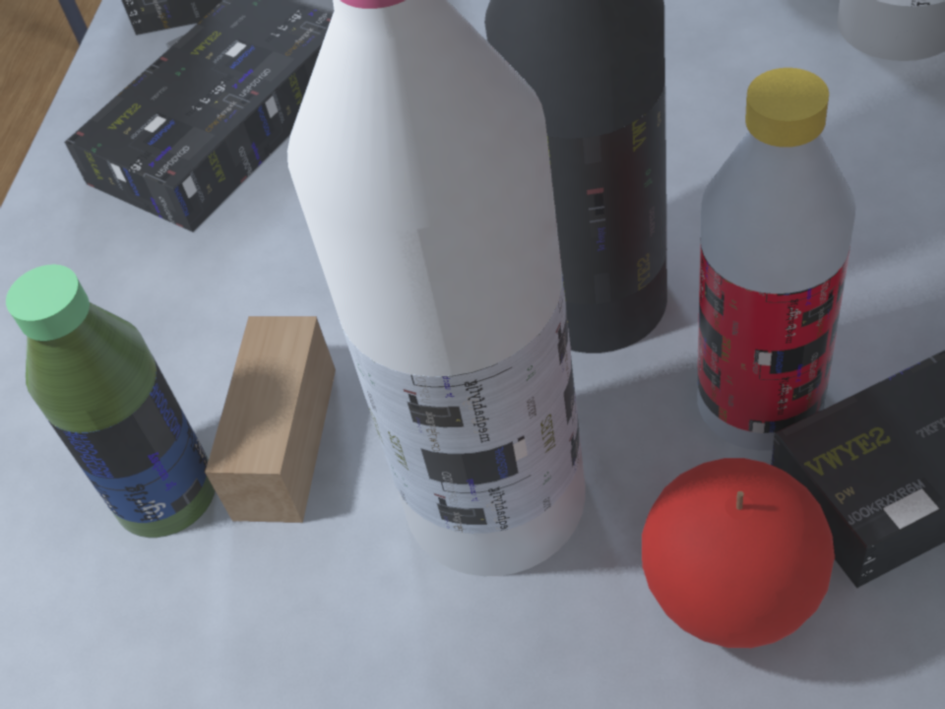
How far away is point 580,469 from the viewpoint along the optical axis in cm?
56.6

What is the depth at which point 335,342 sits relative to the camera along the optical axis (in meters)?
0.672

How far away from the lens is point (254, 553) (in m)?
0.597

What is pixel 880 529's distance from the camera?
0.521 meters

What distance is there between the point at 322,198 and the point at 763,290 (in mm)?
199

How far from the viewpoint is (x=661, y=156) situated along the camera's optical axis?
0.564 m

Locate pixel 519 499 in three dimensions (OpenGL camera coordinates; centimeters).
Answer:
(2.0, -6.2, -52.6)

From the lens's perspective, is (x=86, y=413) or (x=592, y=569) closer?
(x=86, y=413)

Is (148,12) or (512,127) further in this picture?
(148,12)

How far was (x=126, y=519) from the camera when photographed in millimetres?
599

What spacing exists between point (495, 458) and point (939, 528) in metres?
0.201

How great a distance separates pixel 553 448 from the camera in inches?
20.37

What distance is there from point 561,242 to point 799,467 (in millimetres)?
149

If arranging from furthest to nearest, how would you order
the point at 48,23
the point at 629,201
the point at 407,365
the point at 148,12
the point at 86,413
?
the point at 48,23 → the point at 148,12 → the point at 629,201 → the point at 86,413 → the point at 407,365

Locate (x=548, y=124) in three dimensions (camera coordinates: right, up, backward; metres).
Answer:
(0.032, 0.097, -0.525)

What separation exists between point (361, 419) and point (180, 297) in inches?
5.74

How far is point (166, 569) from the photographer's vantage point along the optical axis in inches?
23.54

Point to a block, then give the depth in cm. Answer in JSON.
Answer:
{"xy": [273, 419], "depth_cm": 58.9}
